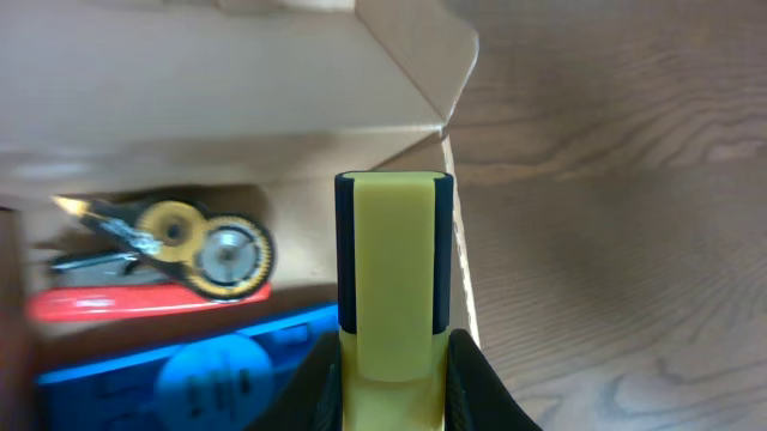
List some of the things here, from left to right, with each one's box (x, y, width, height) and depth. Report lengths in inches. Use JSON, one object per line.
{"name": "cardboard box", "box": [0, 0, 477, 366], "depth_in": 5.9}
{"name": "red utility knife", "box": [28, 251, 243, 71], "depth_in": 7.1}
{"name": "blue plastic case", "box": [37, 305, 301, 126], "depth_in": 7.6}
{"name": "black and yellow compass", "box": [54, 196, 219, 106], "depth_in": 7.5}

